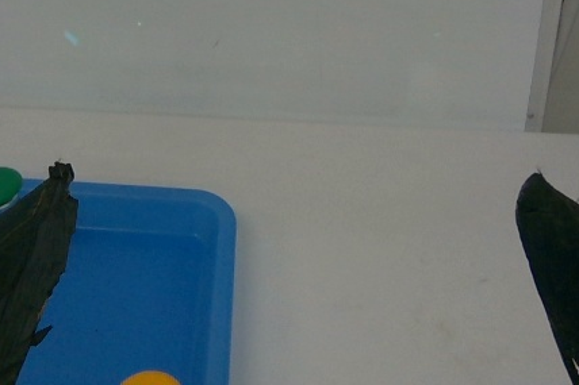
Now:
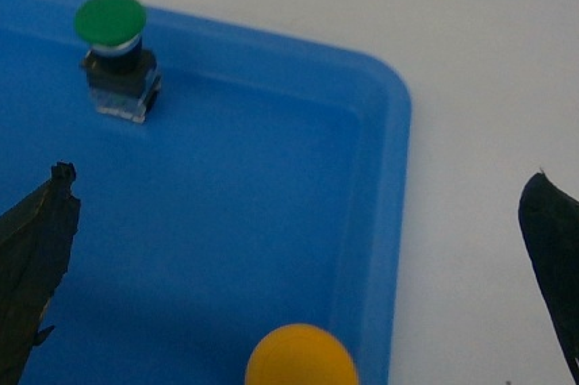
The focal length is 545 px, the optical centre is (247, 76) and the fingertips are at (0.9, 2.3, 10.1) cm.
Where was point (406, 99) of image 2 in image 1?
[232, 218]
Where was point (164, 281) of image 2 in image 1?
out of view
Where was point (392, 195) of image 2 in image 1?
[223, 288]
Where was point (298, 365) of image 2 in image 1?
out of view
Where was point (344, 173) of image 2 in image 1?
[191, 285]
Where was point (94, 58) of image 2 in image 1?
out of view
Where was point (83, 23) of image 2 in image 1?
out of view
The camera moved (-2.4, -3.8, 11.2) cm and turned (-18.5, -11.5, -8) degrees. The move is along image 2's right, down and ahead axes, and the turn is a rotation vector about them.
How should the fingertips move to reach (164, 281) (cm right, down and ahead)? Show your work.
Same point in image 1: out of view, so can't triangulate
Estimated depth ≈ 26.7 cm
Right of the camera = (x − centre x) × depth ÷ focal length = (164 − 247) × 26.7 ÷ 545 = -4.1 cm
Down from the camera = (y − centre y) × depth ÷ focal length = (281 − 76) × 26.7 ÷ 545 = 10.0 cm
Offset = (right, down, depth) − fingertips = (-4.1, 10.0, 26.7) − (0.9, 2.3, 10.1) = (-5.0, 7.7, 16.6) cm
Between the fingers? no
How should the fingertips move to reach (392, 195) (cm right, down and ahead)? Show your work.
Same point in image 1: (223, 288)
Lens distortion: small
Corrected for the turn = (223, 288) rotated by (18.5, 11.5, 8) degrees = (316, 105)
Parallax in y = 105 − 195 = -90 px
Pixels from centre = 105 − 76 = 29 px
Depth = (focal length × move down − pixels from centre × move ahead) ÷ parallax = (545 × (-3.8) − 29 × 11.2) ÷ (-90) = (-2071 − 324.8) ÷ (-90) = -2395.8 ÷ (-90) = 26.6 cm
Right of the camera = (x − centre x) × depth ÷ focal length = (392 − 247) × 26.6 ÷ 545 = 7.1 cm
Down from the camera = (y − centre y) × depth ÷ focal length = (195 − 76) × 26.6 ÷ 545 = 5.8 cm
Offset = (right, down, depth) − fingertips = (7.1, 5.8, 26.6) − (0.9, 2.3, 10.1) = (6.2, 3.5, 16.5) cm
Between the fingers? no
